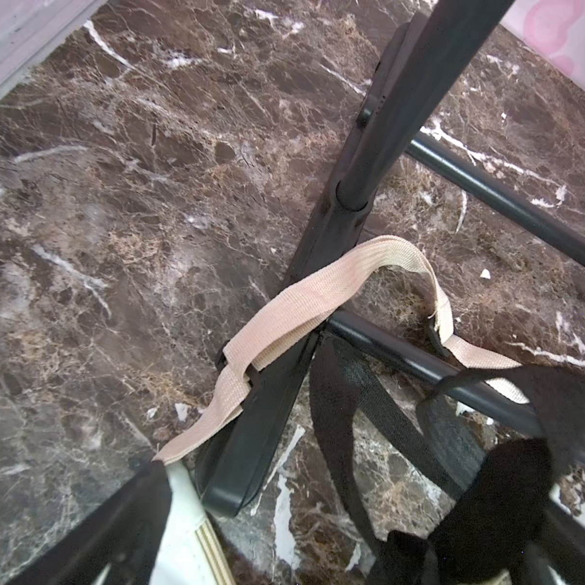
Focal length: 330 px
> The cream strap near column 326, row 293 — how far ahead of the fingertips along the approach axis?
Roughly 0.121 m ahead of the tips.
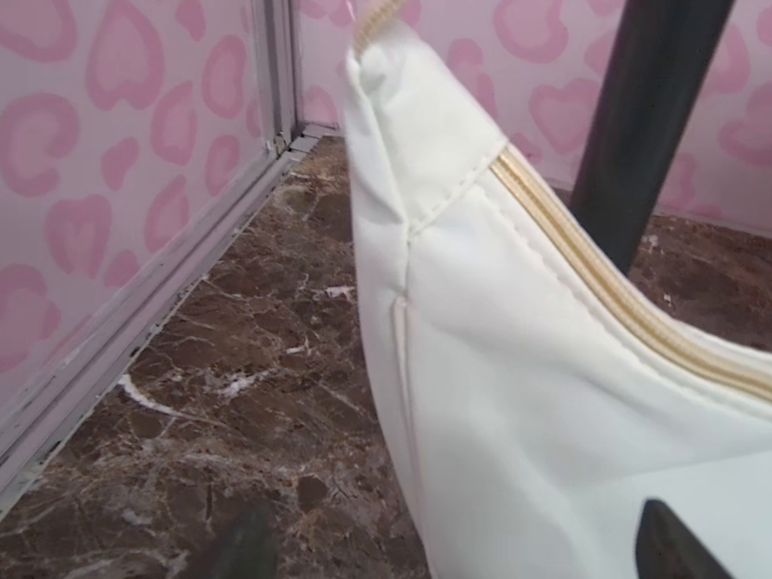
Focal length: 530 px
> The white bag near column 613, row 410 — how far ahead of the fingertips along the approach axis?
Roughly 0.027 m ahead of the tips.
